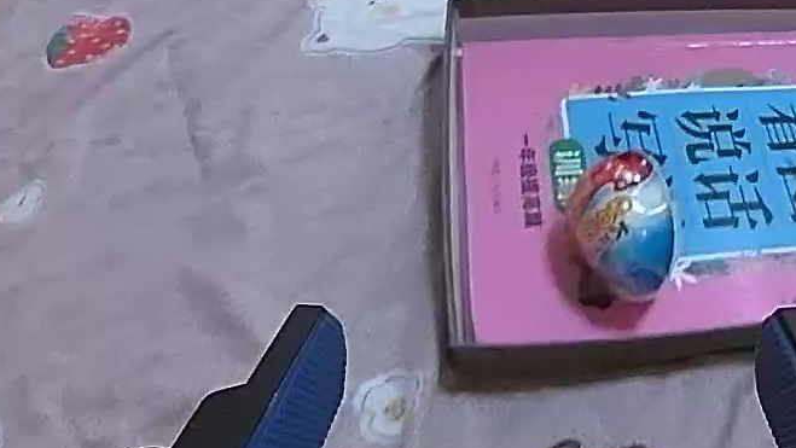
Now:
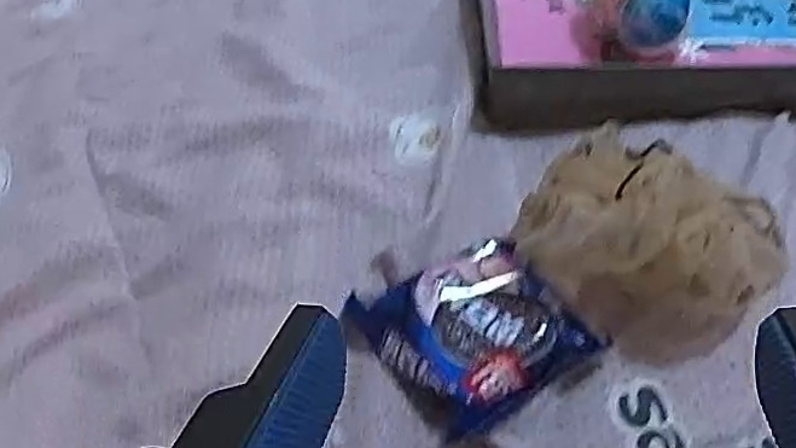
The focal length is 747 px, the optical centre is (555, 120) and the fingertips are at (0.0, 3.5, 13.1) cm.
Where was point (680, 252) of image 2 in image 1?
out of view
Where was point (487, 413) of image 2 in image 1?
out of view
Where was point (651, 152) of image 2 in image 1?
out of view
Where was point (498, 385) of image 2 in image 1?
out of view
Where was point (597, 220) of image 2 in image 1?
out of view
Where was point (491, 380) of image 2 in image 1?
out of view
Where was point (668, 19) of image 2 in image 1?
[647, 274]
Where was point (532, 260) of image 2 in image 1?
out of view
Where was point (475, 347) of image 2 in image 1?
out of view
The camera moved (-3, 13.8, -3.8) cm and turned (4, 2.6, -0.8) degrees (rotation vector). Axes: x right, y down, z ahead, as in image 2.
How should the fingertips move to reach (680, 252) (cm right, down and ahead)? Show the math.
Same point in image 1: out of view, so can't triangulate
Estimated depth: about 23.9 cm
Right of the camera = (x - centre x) * depth / focal length = (680 - 555) * 23.9 / 747 = 4.0 cm
Down from the camera = (y - centre y) * depth / focal length = (252 - 120) * 23.9 / 747 = 4.2 cm
From the fingertips = (right, down, depth) - fingertips = (4.0, 4.2, 23.9) - (0.0, 3.5, 13.1) = (4.0, 0.7, 10.8) cm
Between the fingers? no
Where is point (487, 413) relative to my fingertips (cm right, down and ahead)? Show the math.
Same point in image 1: out of view, so can't triangulate
Estimated depth: about 21.9 cm
Right of the camera: about -2.1 cm
Down from the camera: about 9.1 cm
From the fingertips = (right, down, depth) - fingertips = (-2.1, 9.1, 21.9) - (0.0, 3.5, 13.1) = (-2.1, 5.6, 8.8) cm
Between the fingers? no
